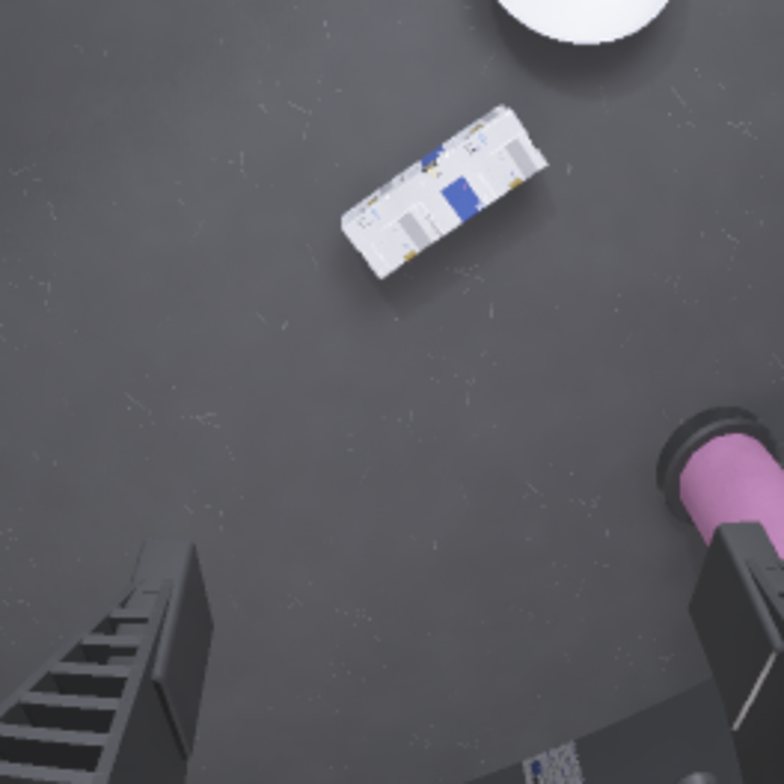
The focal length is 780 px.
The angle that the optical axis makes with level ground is 64 deg.
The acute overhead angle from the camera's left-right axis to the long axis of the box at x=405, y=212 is 36 deg.
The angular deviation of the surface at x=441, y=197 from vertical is 90 deg.
